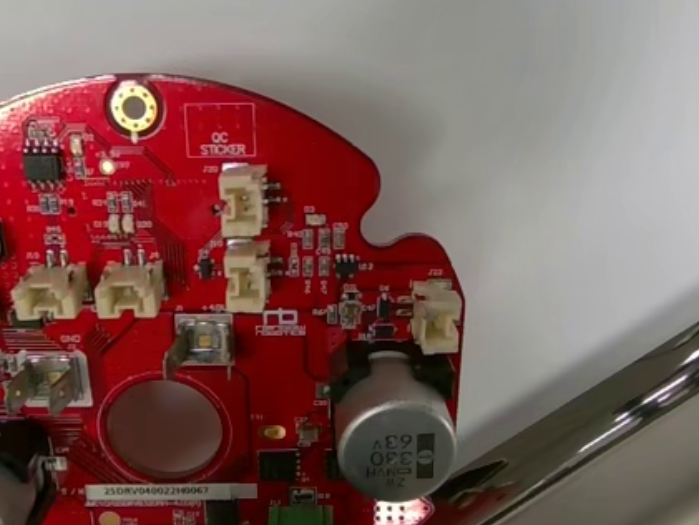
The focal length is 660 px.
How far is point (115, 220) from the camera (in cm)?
9.2
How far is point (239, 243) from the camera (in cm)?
9.5
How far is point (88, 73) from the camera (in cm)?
10.4
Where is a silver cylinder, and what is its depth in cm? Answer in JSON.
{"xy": [392, 434], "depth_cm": 9.0}
